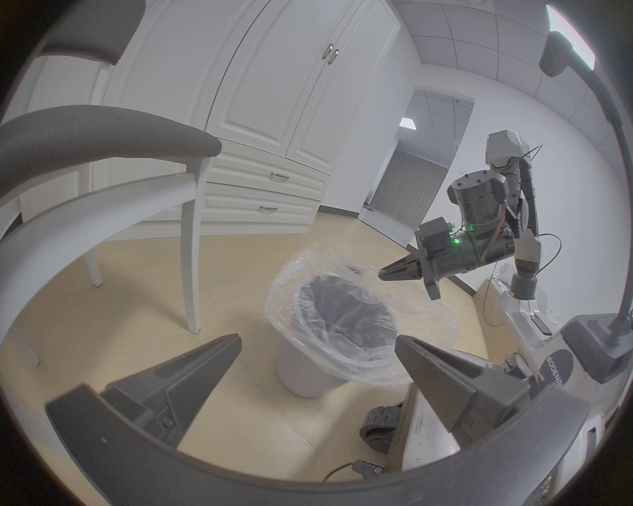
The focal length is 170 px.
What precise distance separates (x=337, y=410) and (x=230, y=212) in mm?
863

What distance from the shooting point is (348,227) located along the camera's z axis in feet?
6.33

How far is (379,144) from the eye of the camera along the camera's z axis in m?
2.06

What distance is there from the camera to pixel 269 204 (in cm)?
88.0

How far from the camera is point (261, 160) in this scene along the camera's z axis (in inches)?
27.43

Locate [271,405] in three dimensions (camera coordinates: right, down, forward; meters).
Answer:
(-0.097, 0.330, 0.291)

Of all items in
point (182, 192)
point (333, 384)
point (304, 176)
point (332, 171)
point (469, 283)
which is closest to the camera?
point (182, 192)

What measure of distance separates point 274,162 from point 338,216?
162.4 cm

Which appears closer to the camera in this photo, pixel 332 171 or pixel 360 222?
pixel 332 171

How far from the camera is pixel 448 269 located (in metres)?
0.23

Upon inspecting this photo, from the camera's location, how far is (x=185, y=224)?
0.764 feet

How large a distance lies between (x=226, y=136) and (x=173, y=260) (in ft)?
1.70

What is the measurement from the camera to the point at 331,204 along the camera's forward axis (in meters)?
2.12

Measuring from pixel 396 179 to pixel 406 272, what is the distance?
630.8 cm

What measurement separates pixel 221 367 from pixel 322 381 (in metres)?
0.28

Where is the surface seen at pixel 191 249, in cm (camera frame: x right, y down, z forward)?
(-21.4, -0.8, 25.4)

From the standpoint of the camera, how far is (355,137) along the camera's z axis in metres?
1.72

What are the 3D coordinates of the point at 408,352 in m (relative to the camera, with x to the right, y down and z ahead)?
(0.048, 0.052, 0.075)

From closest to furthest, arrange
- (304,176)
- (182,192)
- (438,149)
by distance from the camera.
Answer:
(182,192) < (304,176) < (438,149)

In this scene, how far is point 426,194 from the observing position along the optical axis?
15.866 ft

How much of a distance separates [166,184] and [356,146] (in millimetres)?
2151

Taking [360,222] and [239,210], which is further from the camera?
[360,222]

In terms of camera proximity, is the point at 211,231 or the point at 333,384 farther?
the point at 211,231
